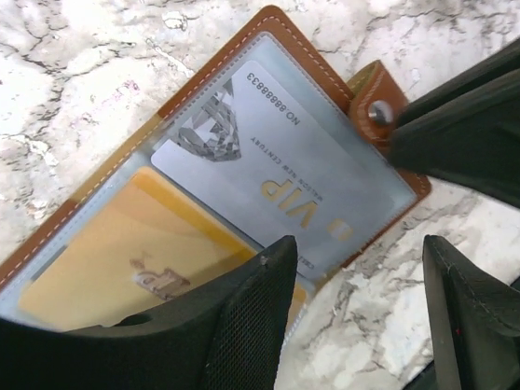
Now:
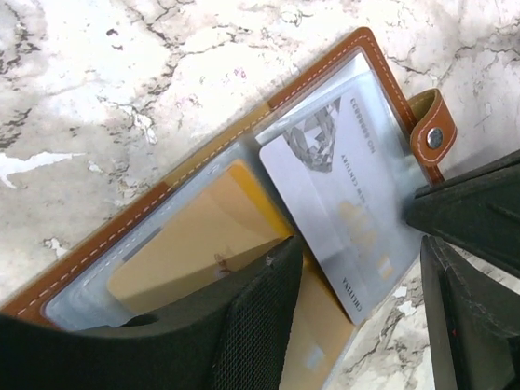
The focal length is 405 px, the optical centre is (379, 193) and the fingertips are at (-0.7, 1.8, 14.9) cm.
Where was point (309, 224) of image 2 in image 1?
[231, 210]
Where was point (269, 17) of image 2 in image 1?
[152, 27]
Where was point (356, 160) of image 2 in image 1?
[273, 139]
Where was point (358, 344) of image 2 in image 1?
[311, 321]
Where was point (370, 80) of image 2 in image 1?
[282, 61]
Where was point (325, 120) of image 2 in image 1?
[218, 110]
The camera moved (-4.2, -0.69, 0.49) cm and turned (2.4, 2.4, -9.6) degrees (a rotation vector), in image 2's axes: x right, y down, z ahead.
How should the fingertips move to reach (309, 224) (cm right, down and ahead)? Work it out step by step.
Match in image 1: (231, 210)
Lens distortion: small
Corrected for the turn = (231, 210) rotated by (-2.4, -2.4, 9.6) degrees = (209, 201)
Shift in x = 209 - 309 = -100 px
Pixels from centre = 209 - 379 = -170 px
Depth = (focal length · move right - pixels from centre · move ahead) / shift = (405 · (-4.2) - (-170) · 0.49) / (-100) = (-1701 - (-83.3)) / (-100) = -1617.7 / (-100) = 16.2 cm
Right of the camera = (x - centre x) · depth / focal length = (309 - 379) · 16.2 / 405 = -2.8 cm
Down from the camera = (y - centre y) · depth / focal length = (224 - 193) · 16.2 / 405 = 1.2 cm
From the fingertips = (right, down, depth) - fingertips = (-2.8, 1.2, 16.2) - (-0.7, 1.8, 14.9) = (-2.1, -0.6, 1.3) cm
Between the fingers? maybe
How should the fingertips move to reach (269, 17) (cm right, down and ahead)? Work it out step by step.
Match in image 1: (152, 27)
Lens distortion: small
Corrected for the turn = (152, 27) rotated by (-2.4, -2.4, 9.6) degrees = (164, 6)
Shift in x = 164 - 269 = -105 px
Pixels from centre = 164 - 379 = -215 px
Depth = (focal length · move right - pixels from centre · move ahead) / shift = (405 · (-4.2) - (-215) · 0.49) / (-105) = (-1701 - (-105.35)) / (-105) = -1595.65 / (-105) = 15.2 cm
Right of the camera = (x - centre x) · depth / focal length = (269 - 379) · 15.2 / 405 = -4.1 cm
Down from the camera = (y - centre y) · depth / focal length = (17 - 193) · 15.2 / 405 = -6.6 cm
From the fingertips = (right, down, depth) - fingertips = (-4.1, -6.6, 15.2) - (-0.7, 1.8, 14.9) = (-3.4, -8.4, 0.3) cm
Between the fingers? no
